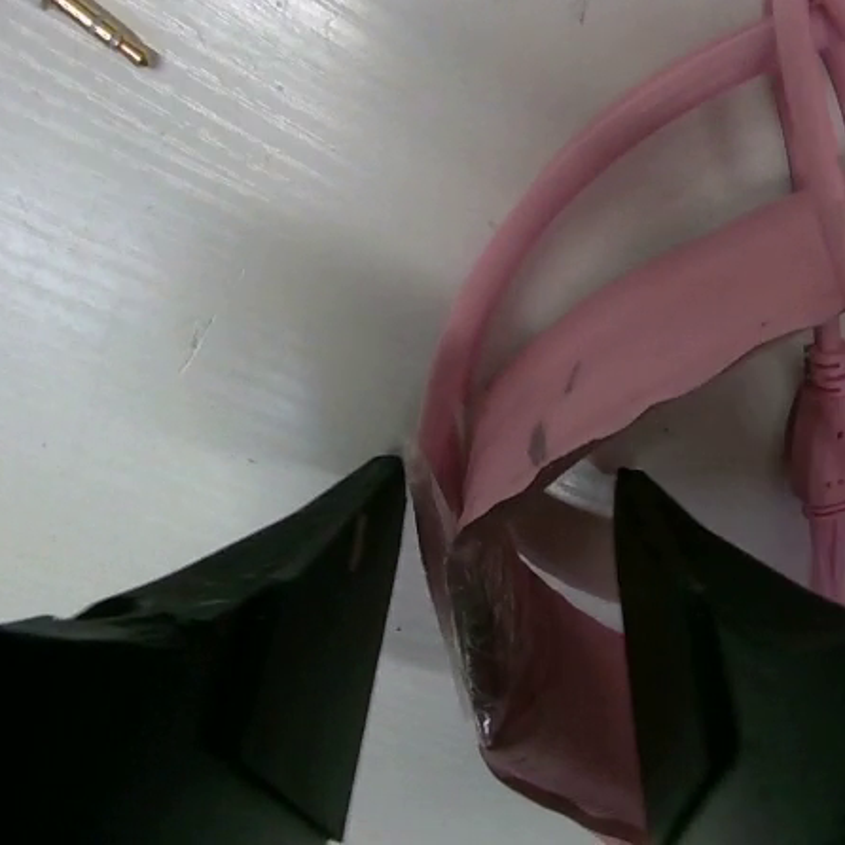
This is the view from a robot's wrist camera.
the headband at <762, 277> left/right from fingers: 3.7 cm to the right
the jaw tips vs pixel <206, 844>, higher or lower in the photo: higher
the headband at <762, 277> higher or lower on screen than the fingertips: higher
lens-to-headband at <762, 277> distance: 10.0 cm
